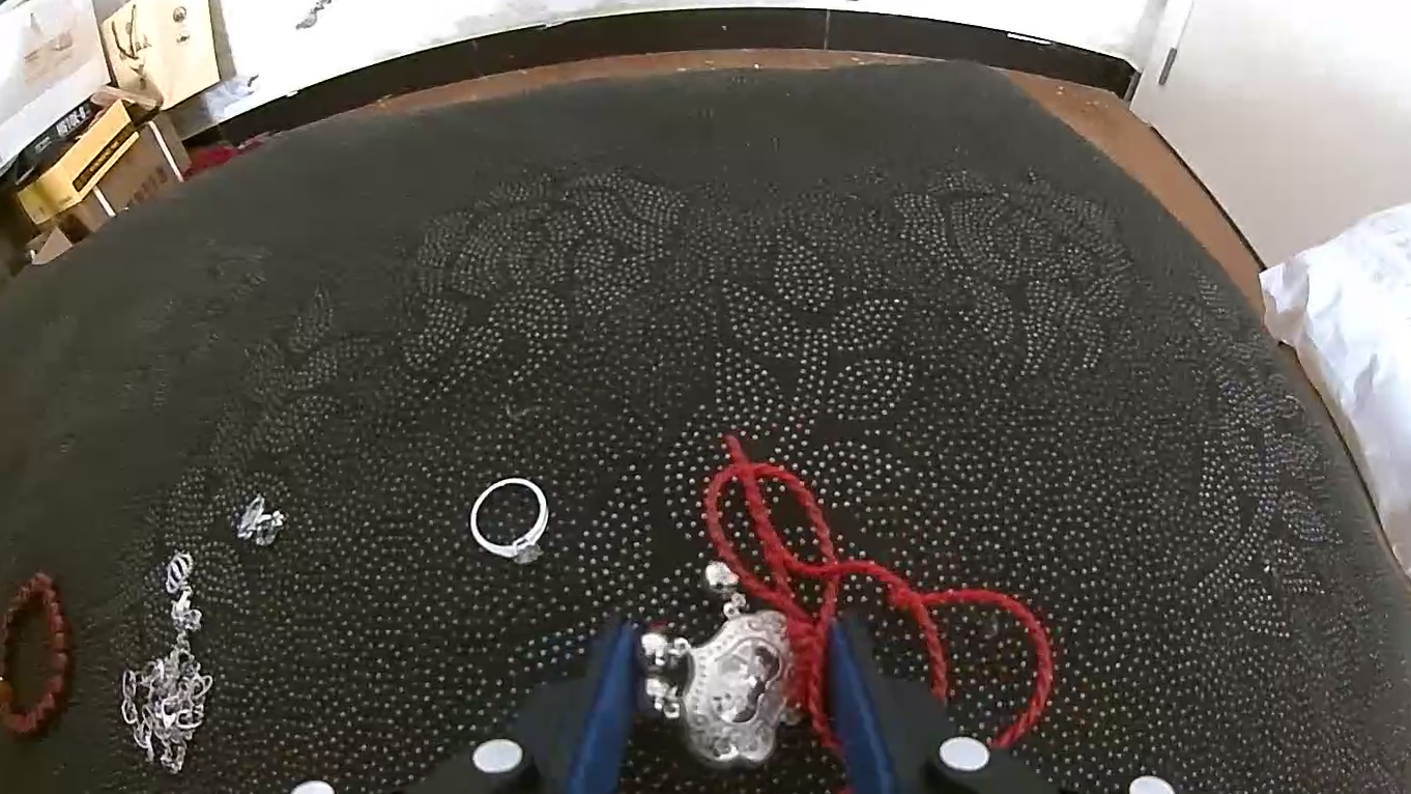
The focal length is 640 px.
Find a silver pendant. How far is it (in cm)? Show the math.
Location: (726, 688)
Endpoints: (680, 724), (781, 616)
Size in the image = √((781 − 680)² + (724 − 616)²) = 148 px
Real size ≈ 2.9 cm
Depth = focal length × real size ÷ size in the image = 640 × 2.9 ÷ 148 = 12.5 cm
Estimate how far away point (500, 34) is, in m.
1.08
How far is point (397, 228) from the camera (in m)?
0.20
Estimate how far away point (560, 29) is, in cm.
109.5
